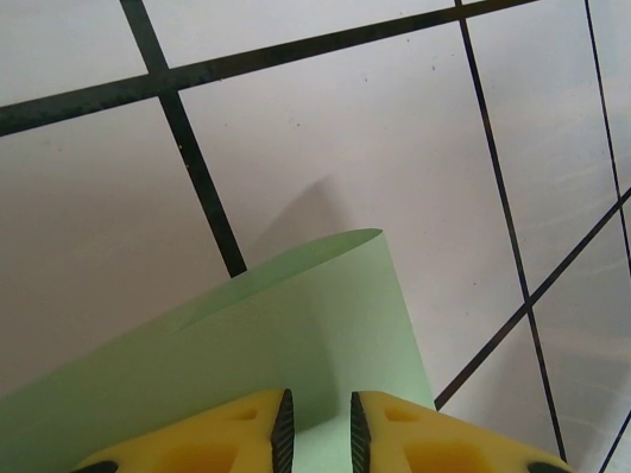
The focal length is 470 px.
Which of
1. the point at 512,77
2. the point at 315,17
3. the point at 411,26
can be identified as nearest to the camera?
the point at 315,17

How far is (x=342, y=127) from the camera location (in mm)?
110

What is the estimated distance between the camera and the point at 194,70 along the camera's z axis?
87 mm

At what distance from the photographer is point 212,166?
8.9cm

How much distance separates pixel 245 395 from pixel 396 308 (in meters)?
0.044

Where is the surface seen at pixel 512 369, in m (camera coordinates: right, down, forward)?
(0.067, 0.045, 0.159)

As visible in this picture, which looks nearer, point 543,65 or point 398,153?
point 398,153

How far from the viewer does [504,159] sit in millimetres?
156

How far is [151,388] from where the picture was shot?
0.077m

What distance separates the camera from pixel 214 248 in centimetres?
8.9

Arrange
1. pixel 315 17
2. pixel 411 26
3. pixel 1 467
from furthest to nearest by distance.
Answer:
pixel 411 26
pixel 315 17
pixel 1 467

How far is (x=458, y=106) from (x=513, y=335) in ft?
0.259

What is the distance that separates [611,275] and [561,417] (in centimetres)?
7.5

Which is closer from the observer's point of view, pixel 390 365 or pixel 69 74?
pixel 69 74

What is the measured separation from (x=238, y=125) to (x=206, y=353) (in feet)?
0.144

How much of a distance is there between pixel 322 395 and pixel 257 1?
3.27 inches

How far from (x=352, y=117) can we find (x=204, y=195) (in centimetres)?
4.3

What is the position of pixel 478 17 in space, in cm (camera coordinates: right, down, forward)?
(5.1, -6.9, 14.7)

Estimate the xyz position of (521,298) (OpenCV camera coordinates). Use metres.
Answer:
(0.071, 0.022, 0.163)

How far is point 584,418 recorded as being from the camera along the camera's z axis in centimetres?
19.6

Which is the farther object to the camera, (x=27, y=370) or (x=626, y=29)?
(x=626, y=29)

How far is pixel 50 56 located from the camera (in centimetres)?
7.2

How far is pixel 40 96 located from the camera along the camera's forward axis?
71 millimetres
